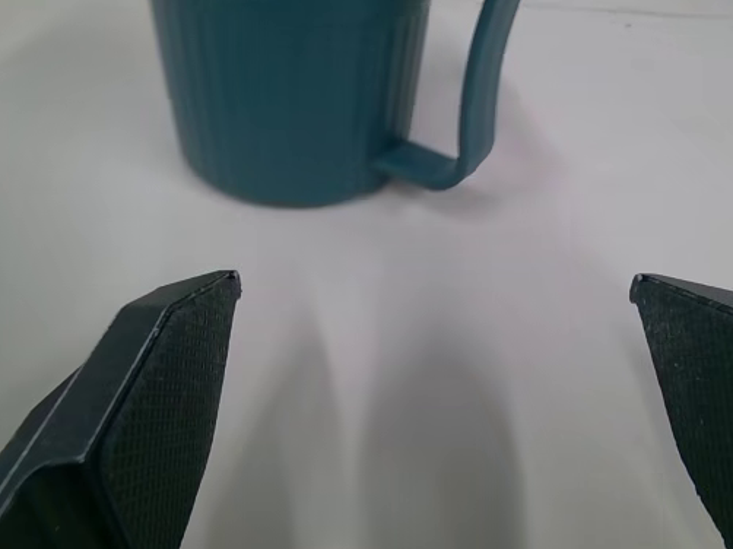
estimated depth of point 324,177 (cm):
17
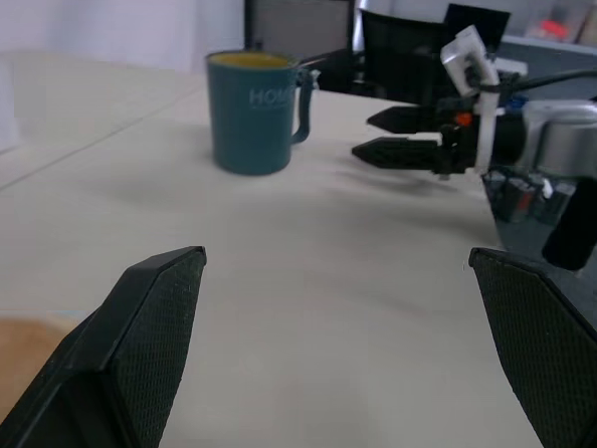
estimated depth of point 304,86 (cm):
39
